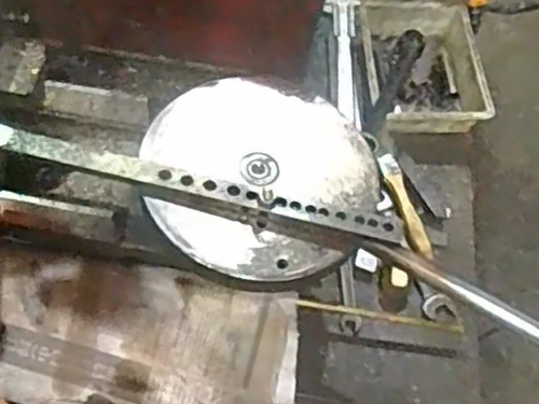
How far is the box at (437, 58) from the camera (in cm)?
80.5
